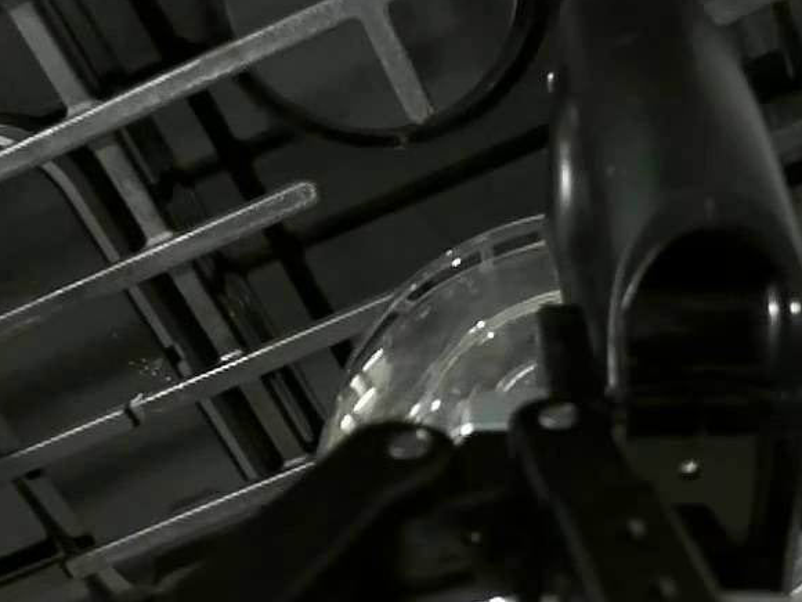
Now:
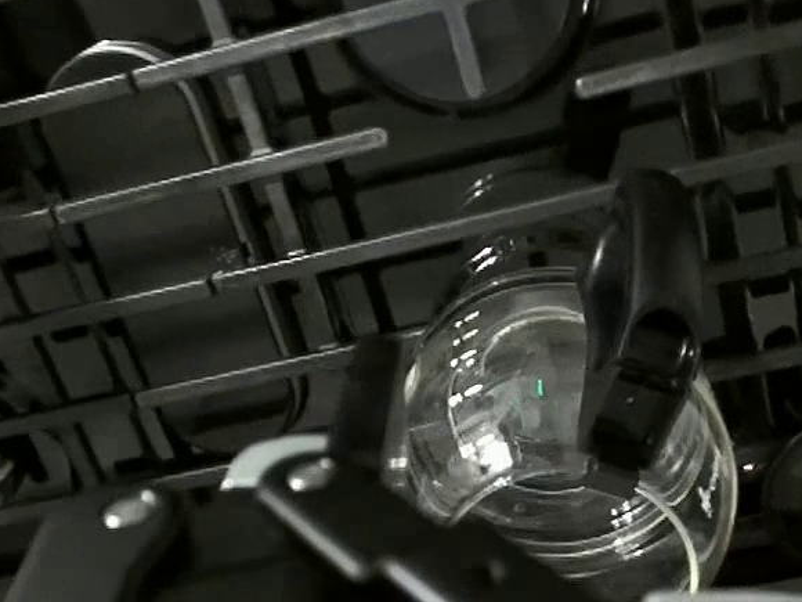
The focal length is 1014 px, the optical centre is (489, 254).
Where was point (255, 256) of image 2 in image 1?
[188, 361]
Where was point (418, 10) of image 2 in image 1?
[325, 21]
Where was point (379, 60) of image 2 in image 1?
[291, 92]
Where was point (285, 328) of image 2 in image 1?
[246, 444]
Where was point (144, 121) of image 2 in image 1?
[13, 220]
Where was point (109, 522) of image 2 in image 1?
on the gripper
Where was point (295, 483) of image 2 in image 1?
on the gripper
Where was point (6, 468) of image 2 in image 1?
out of view
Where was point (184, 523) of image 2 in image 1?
on the gripper
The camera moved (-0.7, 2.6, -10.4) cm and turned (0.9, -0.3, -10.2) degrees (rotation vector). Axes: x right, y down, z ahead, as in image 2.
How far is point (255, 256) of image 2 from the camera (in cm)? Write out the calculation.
Same point in image 1: (188, 361)
Lens distortion: small
With the camera's turn undone = (188, 361) rotated by (-0.9, 0.3, 10.2) degrees = (178, 322)
Disparity in x = 178 - 255 = -77 px
Pixels from centre = 178 - 489 = -311 px
Depth = (focal length · move right - pixels from centre · move ahead) / disparity = (1014 · (-0.7) - (-311) · (-10.4)) / (-77) = (-709.8 - 3234.4) / (-77) = -3944.2 / (-77) = 51.2 cm
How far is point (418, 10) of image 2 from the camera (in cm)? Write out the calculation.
Same point in image 1: (325, 21)
Lens distortion: small
With the camera's turn undone = (325, 21) rotated by (-0.9, 0.3, 10.2) degrees = (373, 13)
Disparity in x = 373 - 418 = -45 px
Pixels from centre = 373 - 489 = -116 px
Depth = (focal length · move right - pixels from centre · move ahead) / disparity = (1014 · (-0.7) - (-116) · (-10.4)) / (-45) = (-709.8 - 1206.4) / (-45) = -1916.2 / (-45) = 42.6 cm
